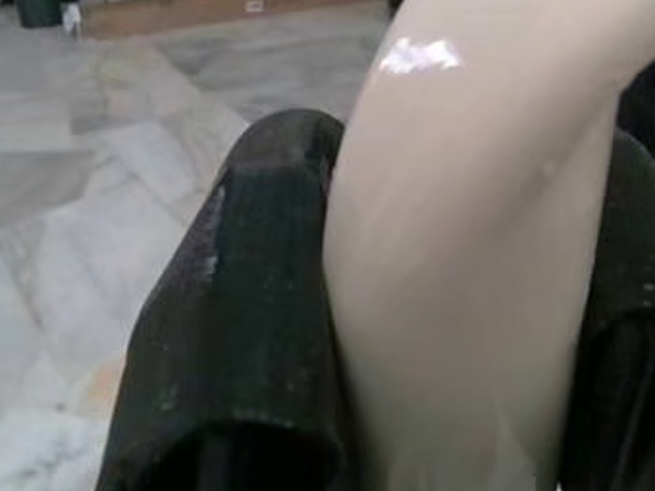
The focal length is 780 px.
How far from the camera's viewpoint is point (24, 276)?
135.9cm

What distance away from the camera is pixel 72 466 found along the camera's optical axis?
3.461 feet

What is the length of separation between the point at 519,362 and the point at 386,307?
11 mm

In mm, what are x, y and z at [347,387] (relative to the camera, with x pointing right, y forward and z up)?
(2, 65, -11)

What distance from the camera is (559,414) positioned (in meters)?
0.067

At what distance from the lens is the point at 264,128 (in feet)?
0.291

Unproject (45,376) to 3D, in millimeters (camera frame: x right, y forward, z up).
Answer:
(-414, 1175, -189)

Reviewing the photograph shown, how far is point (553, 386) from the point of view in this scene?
6.4 cm

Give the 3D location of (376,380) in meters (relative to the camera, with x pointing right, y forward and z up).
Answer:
(0.004, 0.063, -0.010)

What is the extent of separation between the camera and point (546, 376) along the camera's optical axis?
0.206ft

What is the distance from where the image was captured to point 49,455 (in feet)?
3.505

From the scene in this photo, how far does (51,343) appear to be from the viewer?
122.8 centimetres

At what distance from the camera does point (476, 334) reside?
0.192ft
